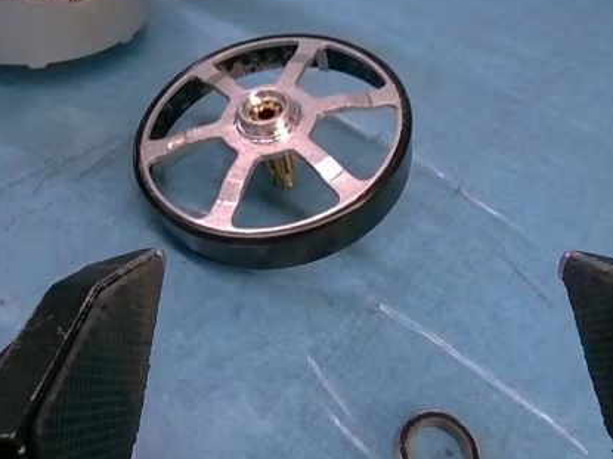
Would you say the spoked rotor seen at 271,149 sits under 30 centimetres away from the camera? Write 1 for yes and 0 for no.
1
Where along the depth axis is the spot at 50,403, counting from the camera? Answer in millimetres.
roughly 60 millimetres
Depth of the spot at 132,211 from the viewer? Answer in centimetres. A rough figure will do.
roughly 18 centimetres
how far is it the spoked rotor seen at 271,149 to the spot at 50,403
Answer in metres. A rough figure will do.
roughly 0.12 metres
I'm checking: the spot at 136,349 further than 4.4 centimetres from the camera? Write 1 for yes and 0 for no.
1
